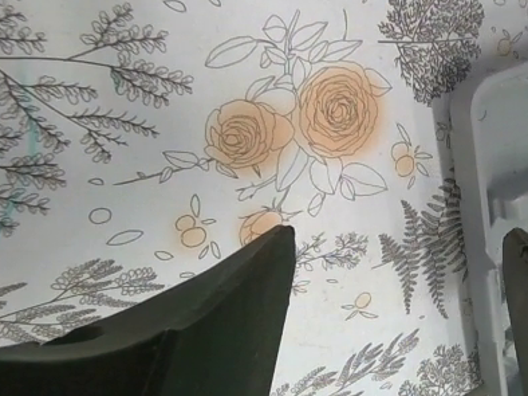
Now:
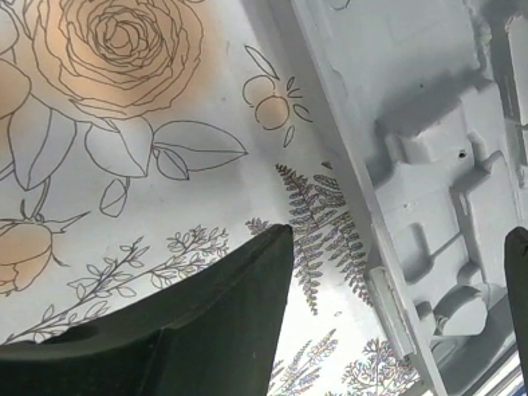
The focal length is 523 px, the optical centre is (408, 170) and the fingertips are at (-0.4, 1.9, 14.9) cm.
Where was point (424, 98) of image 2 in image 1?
[515, 180]
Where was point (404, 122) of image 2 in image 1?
[505, 192]
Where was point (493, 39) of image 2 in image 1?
out of view
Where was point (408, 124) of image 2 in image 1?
[508, 193]
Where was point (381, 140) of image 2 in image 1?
[490, 201]
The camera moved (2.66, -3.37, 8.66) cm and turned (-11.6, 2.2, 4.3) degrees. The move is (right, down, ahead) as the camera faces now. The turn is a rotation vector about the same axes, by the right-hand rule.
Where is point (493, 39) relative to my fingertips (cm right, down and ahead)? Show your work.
In image 1: out of view, so can't triangulate
Depth by eye ≈ 18.1 cm
Right of the camera = (x - centre x) * depth / focal length = (493 - 408) * 18.1 / 523 = 2.9 cm
Down from the camera = (y - centre y) * depth / focal length = (39 - 170) * 18.1 / 523 = -4.5 cm
From the fingertips = (right, down, depth) - fingertips = (2.9, -4.5, 18.1) - (-0.4, 1.9, 14.9) = (3.3, -6.4, 3.2) cm
Between the fingers? no
